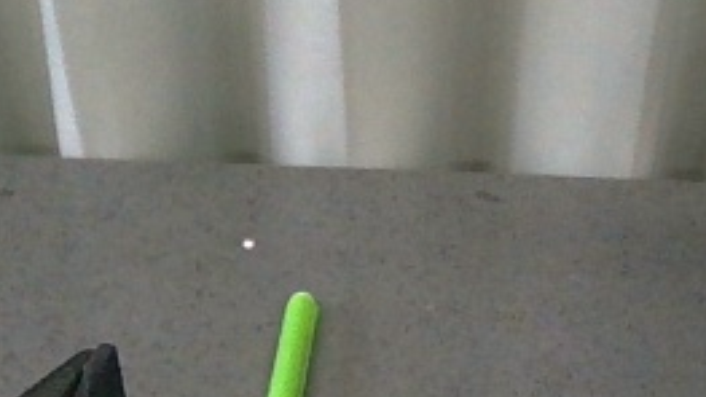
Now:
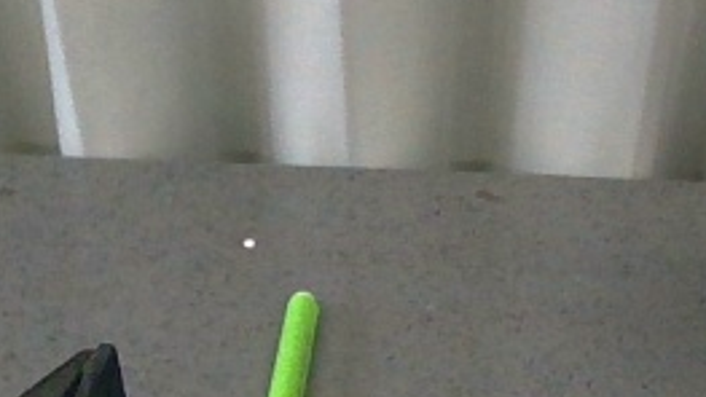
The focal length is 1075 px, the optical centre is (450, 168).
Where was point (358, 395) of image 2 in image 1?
[357, 396]
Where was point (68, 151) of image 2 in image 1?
[67, 152]
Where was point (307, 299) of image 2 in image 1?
[306, 299]
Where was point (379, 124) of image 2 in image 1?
[378, 124]
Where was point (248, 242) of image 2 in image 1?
[247, 243]
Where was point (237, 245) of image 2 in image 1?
[236, 245]
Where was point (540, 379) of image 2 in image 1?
[539, 379]
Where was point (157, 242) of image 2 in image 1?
[156, 243]
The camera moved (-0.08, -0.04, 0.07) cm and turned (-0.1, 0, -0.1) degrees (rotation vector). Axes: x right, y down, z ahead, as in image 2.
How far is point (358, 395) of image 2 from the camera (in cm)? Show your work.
Match in image 1: (357, 396)
Lens distortion: small
Corrected for the turn = (357, 396) rotated by (0.1, 0, 0.1) degrees = (357, 394)
Shift in x = 357 - 358 = -1 px, too small to triangulate
Estimated depth: about 48.7 cm
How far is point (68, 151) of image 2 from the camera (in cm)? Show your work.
Match in image 1: (67, 152)
Lens distortion: small
Corrected for the turn = (67, 152) rotated by (0.1, 0, 0.1) degrees = (67, 149)
Shift in y = 149 - 151 = -2 px, too small to triangulate
Estimated depth: about 64.9 cm
